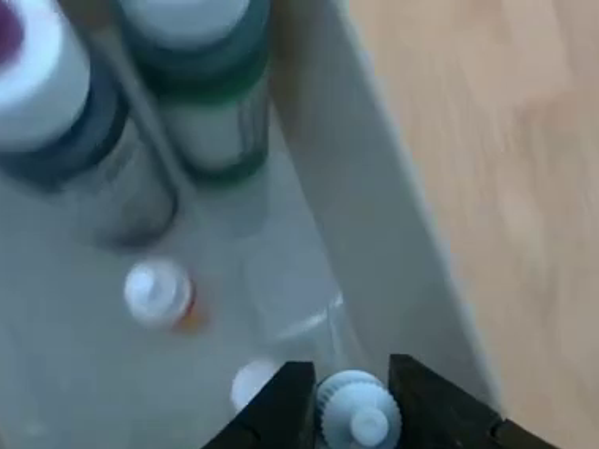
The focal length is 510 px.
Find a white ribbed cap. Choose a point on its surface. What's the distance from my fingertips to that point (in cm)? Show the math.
Where the fingertips would meet: at (350, 375), depth ~ 10.9 cm
White ribbed cap: at (169, 30), depth ~ 10.3 cm
Forward = object depth - fingertip depth = 10.3 - 10.9 = -0.6 cm
Right of the fingertips ~ -3.7 cm
Down from the fingertips ~ -7.0 cm
Total distance = sqrt(forward**2 + right**2 + down**2) = sqrt((-0.6)**2 + (-3.7)**2 + (-7.0)**2) = 7.9 cm
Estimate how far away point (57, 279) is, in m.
0.179
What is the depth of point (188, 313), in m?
0.179
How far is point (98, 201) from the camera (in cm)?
13.3
